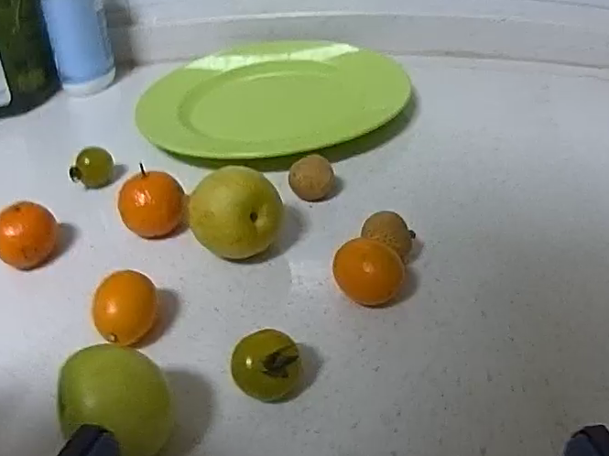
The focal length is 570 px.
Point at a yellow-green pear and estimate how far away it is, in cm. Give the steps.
Pixel: (236, 211)
Endpoints: (187, 214), (284, 214)
Apparent size = 284 - 187 = 97 px
True size ≈ 5.1 cm
Distance from the camera = focal length * true size / apparent size = 570 * 5.1 / 97 = 30.0 cm
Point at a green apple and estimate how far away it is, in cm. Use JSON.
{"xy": [115, 398], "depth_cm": 18.8}
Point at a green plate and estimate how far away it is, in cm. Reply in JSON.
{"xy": [276, 101], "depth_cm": 45.7}
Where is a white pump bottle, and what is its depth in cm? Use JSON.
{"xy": [74, 18], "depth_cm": 45.8}
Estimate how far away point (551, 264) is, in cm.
29.9
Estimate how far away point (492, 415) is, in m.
0.23
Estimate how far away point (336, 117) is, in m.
0.42
